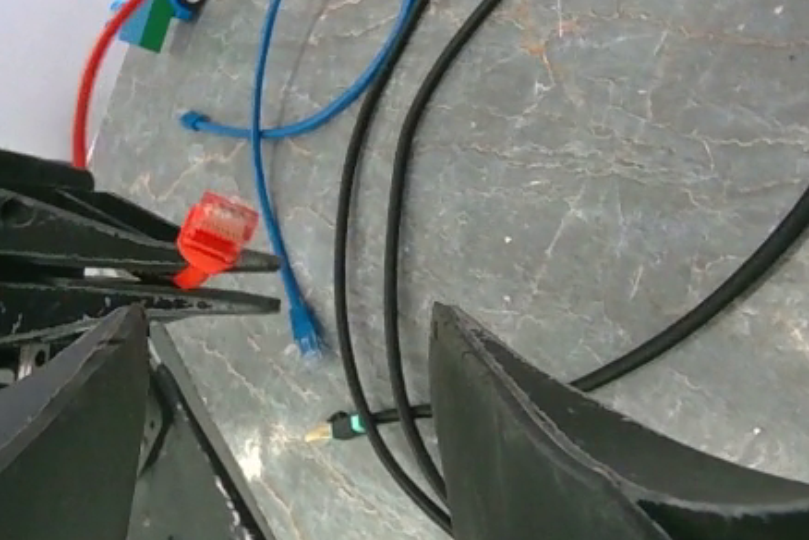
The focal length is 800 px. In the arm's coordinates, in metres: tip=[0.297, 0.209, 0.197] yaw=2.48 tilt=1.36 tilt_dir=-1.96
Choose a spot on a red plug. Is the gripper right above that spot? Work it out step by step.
Red plug: pixel (220, 220)
Where the gripper would land: (754, 401)
Gap right in the picture ≈ -0.018 m
Gap up in the picture ≈ 0.024 m
Picture right, in the arm's axes = (cos(yaw), sin(yaw)) = (cos(2.48), sin(2.48)) = (-0.789, 0.614)
Picture up, in the arm's axes = (-sin(yaw), cos(yaw)) = (-0.614, -0.789)
Move = gap right × picture right + gap up × picture up = -0.018 × (-0.789, 0.614) + 0.024 × (-0.614, -0.789) = (-0.001, -0.030) m
New position = tip + move = (0.297, 0.209) + (-0.001, -0.030) = (0.296, 0.179) m
Distance to move = √((-0.001)² + (-0.030)²) = 0.030 m
Lined up (within 0.02 m)? 0.030 ≥ 0.02, so no
